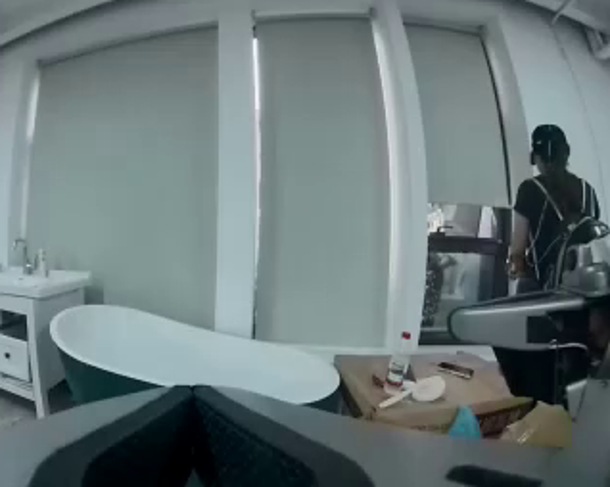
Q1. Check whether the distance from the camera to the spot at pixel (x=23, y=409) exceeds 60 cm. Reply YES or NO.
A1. YES

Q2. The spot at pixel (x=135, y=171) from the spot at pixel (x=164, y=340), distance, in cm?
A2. 109.2 cm

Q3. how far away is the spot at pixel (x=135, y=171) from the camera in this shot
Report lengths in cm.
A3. 159.7 cm

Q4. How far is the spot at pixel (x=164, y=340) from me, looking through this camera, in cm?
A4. 140.0 cm

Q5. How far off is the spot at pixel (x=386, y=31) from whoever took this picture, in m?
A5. 1.673 m

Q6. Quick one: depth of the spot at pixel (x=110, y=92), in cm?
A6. 156.2 cm

